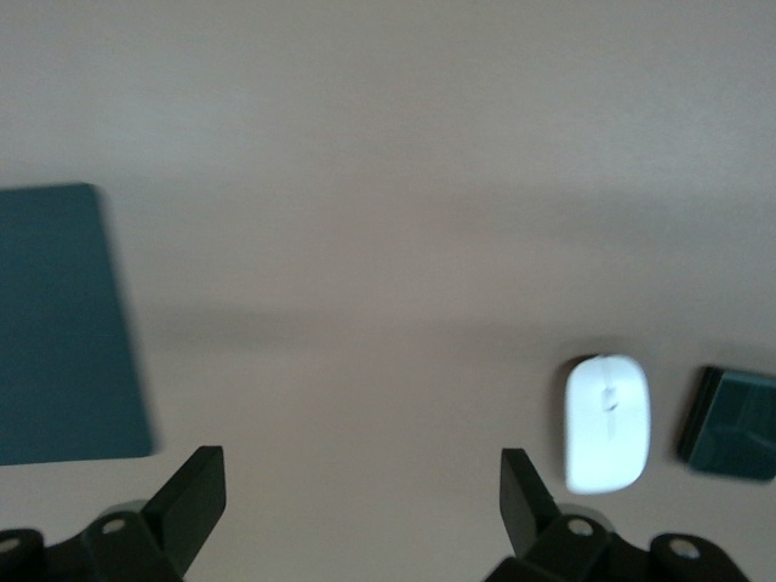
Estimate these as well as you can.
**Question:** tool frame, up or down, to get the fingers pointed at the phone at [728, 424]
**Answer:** down

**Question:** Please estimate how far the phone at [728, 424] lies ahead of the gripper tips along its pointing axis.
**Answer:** 18.0 cm

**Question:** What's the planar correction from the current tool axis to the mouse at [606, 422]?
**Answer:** 16.2 cm right and 4.2 cm down

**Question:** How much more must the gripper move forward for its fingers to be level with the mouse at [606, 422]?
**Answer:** 16.3 cm

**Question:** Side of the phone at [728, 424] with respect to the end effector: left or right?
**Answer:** right

